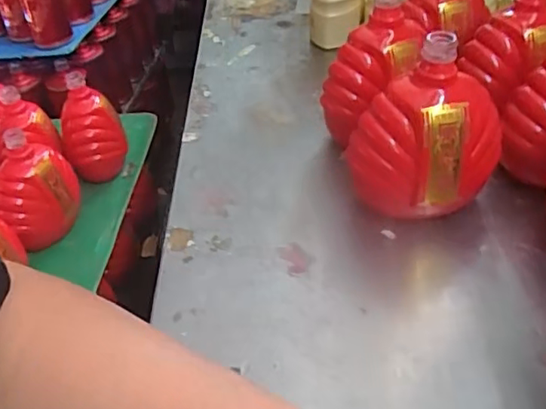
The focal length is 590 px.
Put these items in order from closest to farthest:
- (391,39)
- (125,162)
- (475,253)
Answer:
(475,253)
(391,39)
(125,162)

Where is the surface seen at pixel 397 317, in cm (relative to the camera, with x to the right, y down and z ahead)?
(9.7, 8.9, 48.4)

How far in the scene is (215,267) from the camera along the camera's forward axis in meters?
0.53

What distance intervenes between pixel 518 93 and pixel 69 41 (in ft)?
2.93

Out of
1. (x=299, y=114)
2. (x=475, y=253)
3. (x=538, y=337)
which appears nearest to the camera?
(x=538, y=337)

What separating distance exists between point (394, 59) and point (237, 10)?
0.45 m

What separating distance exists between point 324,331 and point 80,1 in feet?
3.22

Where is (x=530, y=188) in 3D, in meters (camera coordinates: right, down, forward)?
(0.253, -0.017, 0.608)

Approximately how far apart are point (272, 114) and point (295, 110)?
1.26 inches

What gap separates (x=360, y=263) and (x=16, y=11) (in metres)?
0.92

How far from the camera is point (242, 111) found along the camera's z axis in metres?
0.75

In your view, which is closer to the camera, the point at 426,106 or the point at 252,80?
the point at 426,106

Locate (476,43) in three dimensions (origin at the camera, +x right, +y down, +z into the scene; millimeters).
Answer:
(215, -173, 639)

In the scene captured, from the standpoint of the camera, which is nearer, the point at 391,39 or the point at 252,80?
the point at 391,39

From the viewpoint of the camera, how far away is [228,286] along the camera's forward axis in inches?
19.95

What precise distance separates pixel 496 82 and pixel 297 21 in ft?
1.34

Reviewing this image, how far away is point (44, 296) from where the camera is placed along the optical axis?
0.938 feet

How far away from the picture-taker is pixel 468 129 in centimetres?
50.8

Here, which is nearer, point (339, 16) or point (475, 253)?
point (475, 253)

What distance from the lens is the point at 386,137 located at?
1.767 ft

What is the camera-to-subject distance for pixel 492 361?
450 millimetres

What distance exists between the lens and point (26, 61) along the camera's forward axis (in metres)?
1.12

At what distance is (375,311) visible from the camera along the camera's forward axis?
48.8 cm
